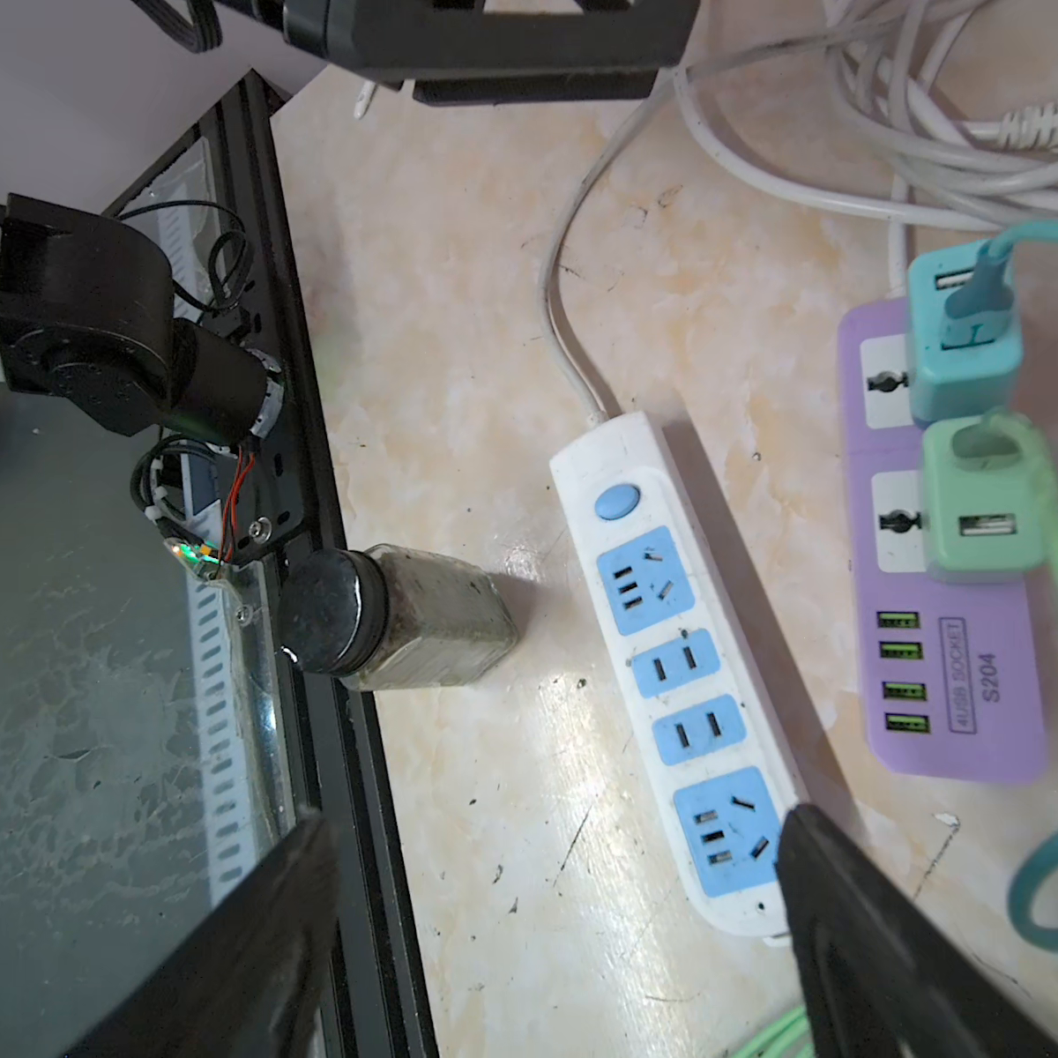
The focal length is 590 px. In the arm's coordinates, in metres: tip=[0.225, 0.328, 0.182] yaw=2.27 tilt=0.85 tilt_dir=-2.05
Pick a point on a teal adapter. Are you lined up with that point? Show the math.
Teal adapter: at (965, 324)
Spot straight below the gripper: (702, 758)
Offset right in the picture ≈ 0.092 m
Offset up in the picture ≈ 0.114 m
Picture right, in the arm's axes = (cos(yaw), sin(yaw)) = (cos(2.27), sin(2.27)) = (-0.644, 0.765)
Picture up, in the arm's axes = (-sin(yaw), cos(yaw)) = (-0.765, -0.644)
Move = offset right × picture right + offset up × picture up = 0.092 × (-0.644, 0.765) + 0.114 × (-0.765, -0.644) = (-0.146, -0.003) m
New position = tip + move = (0.225, 0.328) + (-0.146, -0.003) = (0.079, 0.325) m
Length of the move = √((-0.146)² + (-0.003)²) = 0.146 m
Lined up (within 0.02 m)? 0.146 ≥ 0.02, so no
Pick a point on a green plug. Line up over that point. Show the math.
Green plug: at (978, 501)
Spot straight below the gripper: (702, 758)
Offset right in the picture ≈ 0.088 m
Offset up in the picture ≈ 0.067 m
Picture right, in the arm's axes = (cos(yaw), sin(yaw)) = (cos(2.27), sin(2.27)) = (-0.644, 0.765)
Picture up, in the arm's axes = (-sin(yaw), cos(yaw)) = (-0.765, -0.644)
Move = offset right × picture right + offset up × picture up = 0.088 × (-0.644, 0.765) + 0.067 × (-0.765, -0.644) = (-0.108, 0.024) m
New position = tip + move = (0.225, 0.328) + (-0.108, 0.024) = (0.117, 0.352) m
Length of the move = √((-0.108)² + 0.024²) = 0.111 m
Lined up before the move (within 0.02 m)? 0.111 ≥ 0.02, so no
